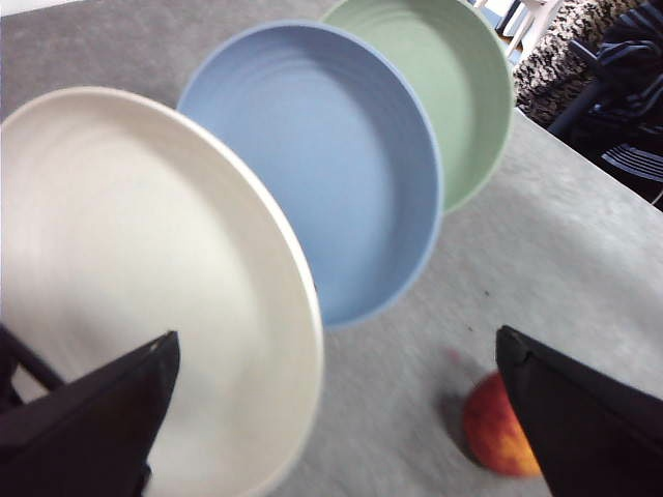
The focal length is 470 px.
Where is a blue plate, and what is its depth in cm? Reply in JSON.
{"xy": [321, 116], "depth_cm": 31.8}
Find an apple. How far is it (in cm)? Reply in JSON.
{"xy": [493, 430], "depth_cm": 32.3}
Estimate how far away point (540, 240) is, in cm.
55.4
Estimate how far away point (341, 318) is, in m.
0.33
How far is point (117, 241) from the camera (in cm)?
24.6
